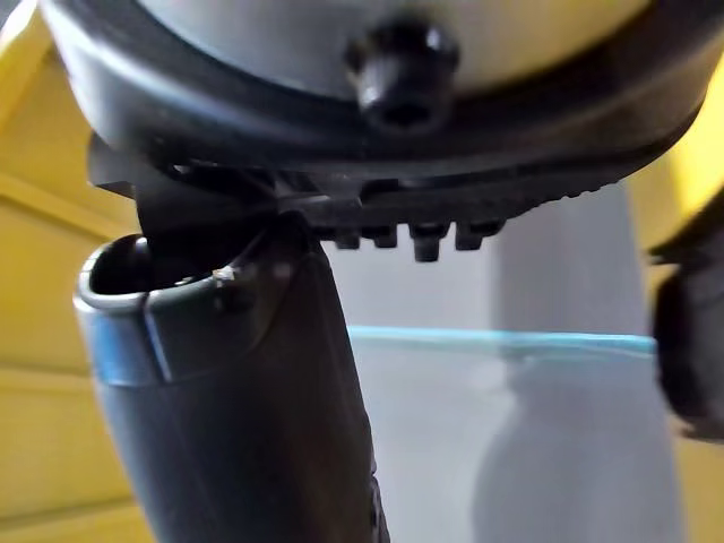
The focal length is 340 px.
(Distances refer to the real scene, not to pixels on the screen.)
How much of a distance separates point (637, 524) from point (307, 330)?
206 mm

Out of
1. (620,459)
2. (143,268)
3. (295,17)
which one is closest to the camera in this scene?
(295,17)

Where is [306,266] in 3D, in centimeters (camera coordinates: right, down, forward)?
(-1.4, -0.2, 7.4)

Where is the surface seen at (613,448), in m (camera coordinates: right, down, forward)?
(0.124, 0.087, 0.177)

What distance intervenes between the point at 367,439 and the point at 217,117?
0.082 metres

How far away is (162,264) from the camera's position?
69mm

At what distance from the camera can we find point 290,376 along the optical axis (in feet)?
0.224

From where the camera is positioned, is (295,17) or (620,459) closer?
(295,17)

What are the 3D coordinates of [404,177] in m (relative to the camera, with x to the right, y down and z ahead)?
(0.006, -0.018, 0.061)

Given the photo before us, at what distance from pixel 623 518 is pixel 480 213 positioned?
0.193m

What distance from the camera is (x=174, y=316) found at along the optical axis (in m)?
0.058

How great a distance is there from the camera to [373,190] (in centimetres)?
7.2

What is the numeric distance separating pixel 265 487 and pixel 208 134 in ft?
0.215

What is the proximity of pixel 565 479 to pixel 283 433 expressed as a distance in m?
0.186

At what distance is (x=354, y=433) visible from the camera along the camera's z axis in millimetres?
86

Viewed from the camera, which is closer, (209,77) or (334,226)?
(209,77)

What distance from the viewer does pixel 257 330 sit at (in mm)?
63

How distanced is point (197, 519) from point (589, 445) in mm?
193

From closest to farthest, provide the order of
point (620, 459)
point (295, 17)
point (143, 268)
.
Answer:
point (295, 17), point (143, 268), point (620, 459)

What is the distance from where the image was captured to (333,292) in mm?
82

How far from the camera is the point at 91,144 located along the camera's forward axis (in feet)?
0.213

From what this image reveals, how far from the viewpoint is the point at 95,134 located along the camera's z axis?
64 millimetres

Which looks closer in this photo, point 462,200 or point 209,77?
point 209,77
